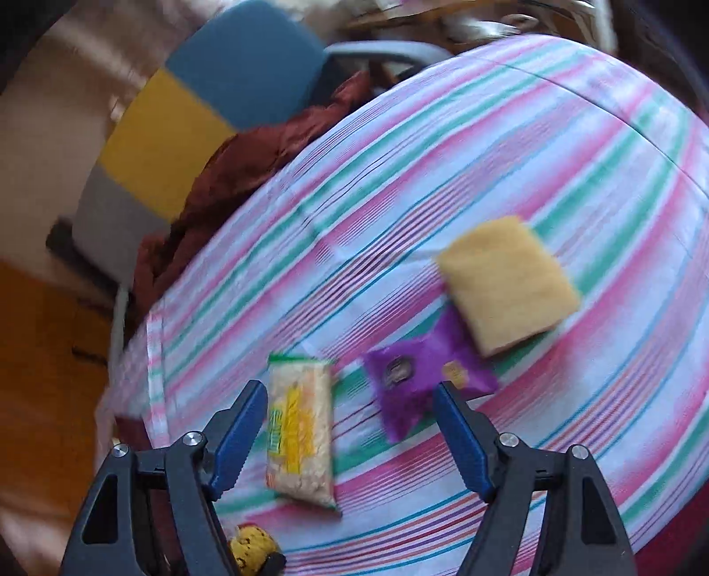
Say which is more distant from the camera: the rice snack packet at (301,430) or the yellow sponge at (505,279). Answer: the rice snack packet
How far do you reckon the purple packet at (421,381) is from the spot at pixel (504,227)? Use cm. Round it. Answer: around 9cm
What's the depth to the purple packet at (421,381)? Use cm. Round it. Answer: around 13cm
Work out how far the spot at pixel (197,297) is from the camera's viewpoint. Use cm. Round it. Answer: around 32cm
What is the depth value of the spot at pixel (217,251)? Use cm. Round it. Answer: around 33cm
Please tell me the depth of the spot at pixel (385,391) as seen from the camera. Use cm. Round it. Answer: around 14cm
